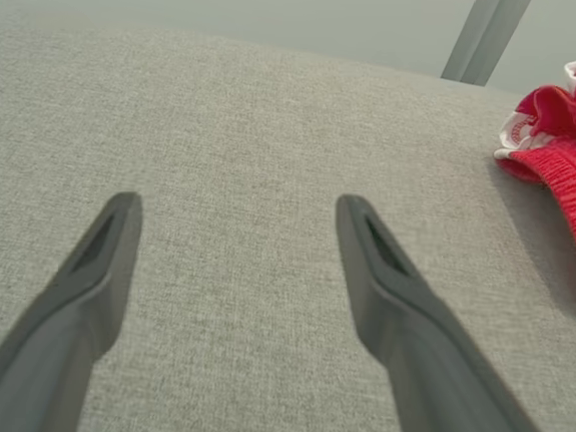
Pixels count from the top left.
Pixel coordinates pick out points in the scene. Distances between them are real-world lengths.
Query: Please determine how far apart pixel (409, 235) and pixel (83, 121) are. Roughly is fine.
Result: Around 19 centimeters.
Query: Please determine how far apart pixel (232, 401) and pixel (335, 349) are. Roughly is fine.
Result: Around 5 centimeters.
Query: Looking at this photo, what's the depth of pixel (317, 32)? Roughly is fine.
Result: Around 70 centimeters.
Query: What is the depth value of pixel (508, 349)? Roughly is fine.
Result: Around 22 centimeters.
